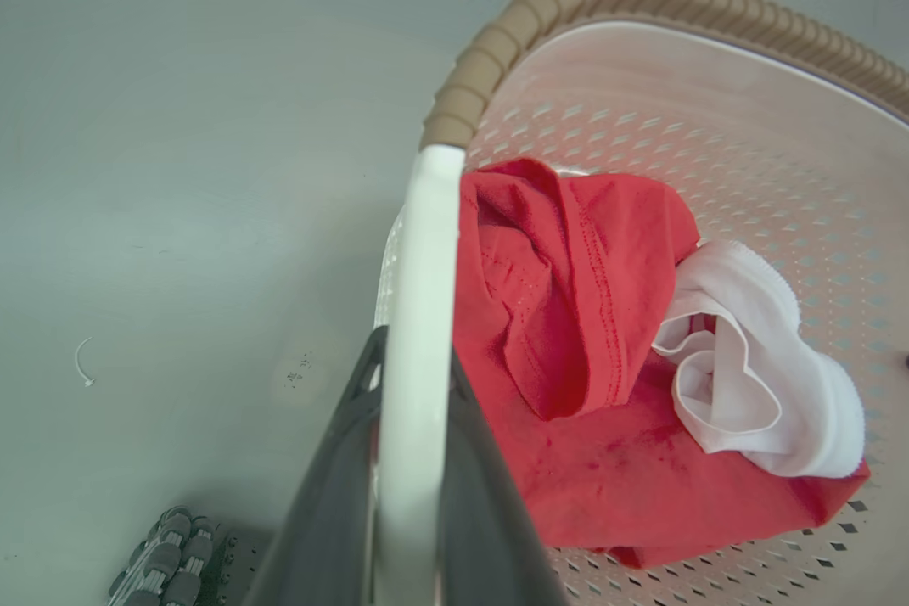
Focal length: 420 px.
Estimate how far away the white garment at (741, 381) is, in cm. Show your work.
Actual span ~ 6.0 cm
Endpoints: (683, 421), (803, 341)
Apparent span = sqrt((803 - 683)**2 + (421 - 341)**2) = 144 px
Distance = focal length * actual span / apparent span = 420 * 6.0 / 144 = 17.5 cm
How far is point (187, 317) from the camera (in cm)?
34.3
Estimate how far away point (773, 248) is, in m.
0.234
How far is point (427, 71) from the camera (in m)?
0.369
